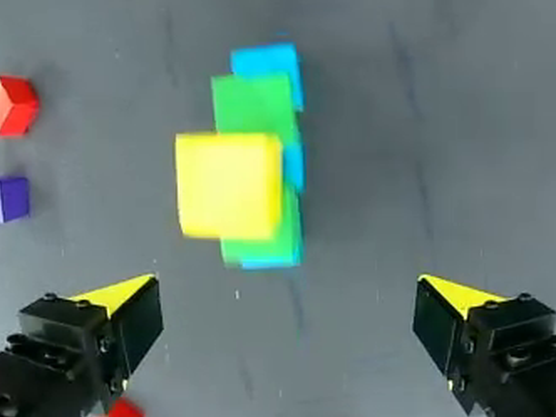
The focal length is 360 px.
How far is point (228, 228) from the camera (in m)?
0.11
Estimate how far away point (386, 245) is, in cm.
19.5
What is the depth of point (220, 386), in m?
0.21
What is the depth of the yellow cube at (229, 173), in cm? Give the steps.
Physical size ≈ 3.2 cm
Endpoints: (229, 134), (229, 238)
Apparent size = 238 − 134 = 104 px
Depth = focal length × physical size ÷ apparent size = 360 × 3.2 ÷ 104 = 11.1 cm
